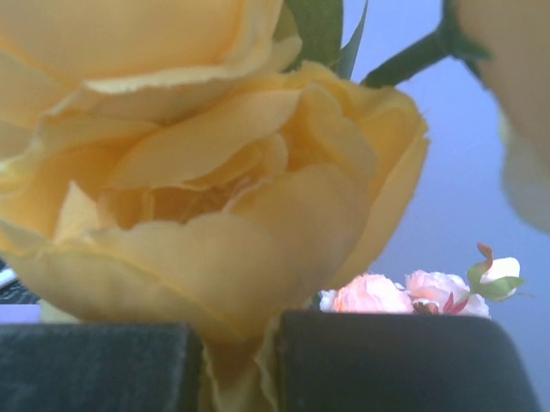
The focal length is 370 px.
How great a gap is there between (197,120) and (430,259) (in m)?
0.51

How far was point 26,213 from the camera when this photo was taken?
0.07 m

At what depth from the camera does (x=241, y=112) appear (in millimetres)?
77

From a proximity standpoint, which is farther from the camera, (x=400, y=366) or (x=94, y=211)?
(x=94, y=211)

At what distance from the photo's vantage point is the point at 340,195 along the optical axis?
0.08 m

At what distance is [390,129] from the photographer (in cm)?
8.8

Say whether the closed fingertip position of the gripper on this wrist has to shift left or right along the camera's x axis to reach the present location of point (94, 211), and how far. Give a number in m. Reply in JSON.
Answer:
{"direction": "left", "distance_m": 0.020}

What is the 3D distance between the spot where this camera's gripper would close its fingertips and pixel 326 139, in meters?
0.08

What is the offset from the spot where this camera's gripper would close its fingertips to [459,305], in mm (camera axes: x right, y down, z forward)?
(141, 48, 109)

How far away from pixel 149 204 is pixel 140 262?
17 millimetres

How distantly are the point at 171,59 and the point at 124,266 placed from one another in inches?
1.55

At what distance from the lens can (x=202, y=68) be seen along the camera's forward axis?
7.2 cm

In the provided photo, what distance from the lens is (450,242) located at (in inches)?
19.89

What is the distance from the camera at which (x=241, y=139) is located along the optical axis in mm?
75

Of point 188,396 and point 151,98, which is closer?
point 188,396

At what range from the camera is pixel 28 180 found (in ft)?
0.23

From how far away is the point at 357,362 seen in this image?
31 mm

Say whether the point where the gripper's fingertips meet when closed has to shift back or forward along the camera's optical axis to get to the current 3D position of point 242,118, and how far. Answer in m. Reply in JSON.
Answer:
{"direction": "back", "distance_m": 0.072}

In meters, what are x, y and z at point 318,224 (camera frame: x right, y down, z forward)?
(0.008, 0.004, 0.075)

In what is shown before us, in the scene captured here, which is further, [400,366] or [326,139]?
[326,139]

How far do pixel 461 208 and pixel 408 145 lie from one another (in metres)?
0.46

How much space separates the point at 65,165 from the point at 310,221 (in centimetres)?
5.1

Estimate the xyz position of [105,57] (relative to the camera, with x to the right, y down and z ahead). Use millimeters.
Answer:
(-31, -27, 67)

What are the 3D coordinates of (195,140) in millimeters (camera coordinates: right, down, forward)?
(-16, -13, 75)
